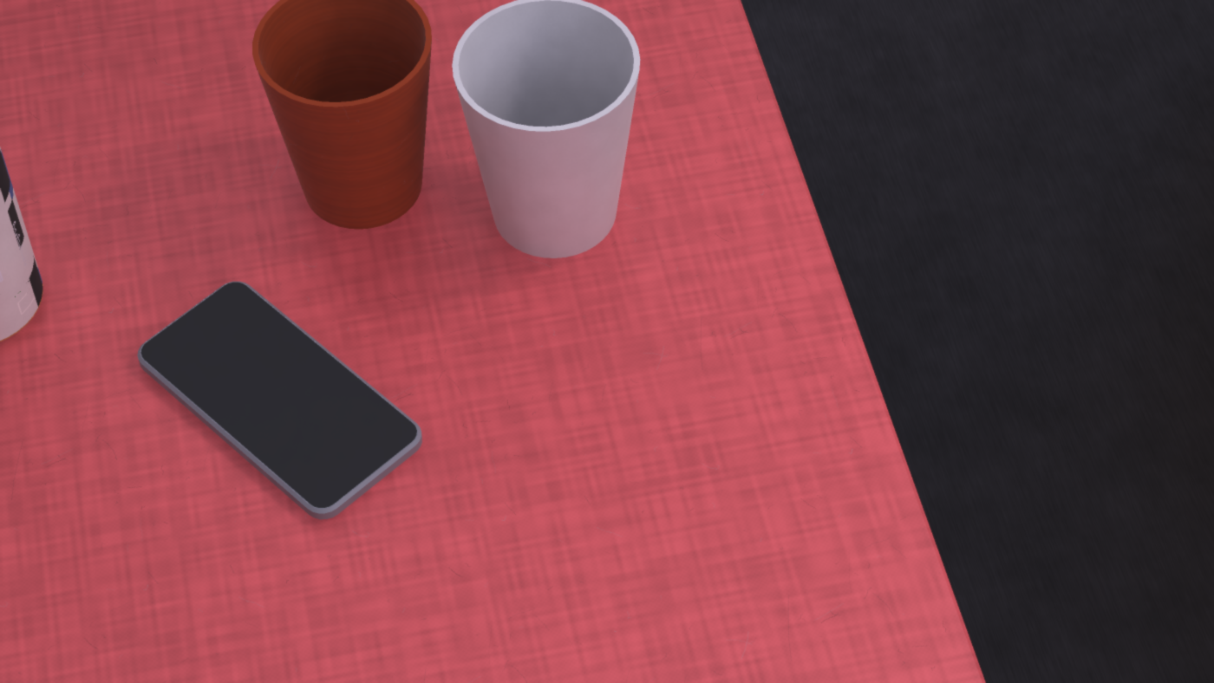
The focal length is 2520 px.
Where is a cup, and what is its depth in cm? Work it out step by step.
Location: (549, 86)
Edge pixels: (468, 129), (629, 129)
Size in the image = 629 − 468 = 161 px
True size ≈ 7.8 cm
Distance from the camera = focal length × true size / size in the image = 2520 × 7.8 / 161 = 122.1 cm
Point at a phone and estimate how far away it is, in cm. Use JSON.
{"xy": [280, 399], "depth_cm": 122.1}
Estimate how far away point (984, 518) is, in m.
2.303
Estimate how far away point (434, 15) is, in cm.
139.3
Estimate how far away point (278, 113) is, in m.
1.237
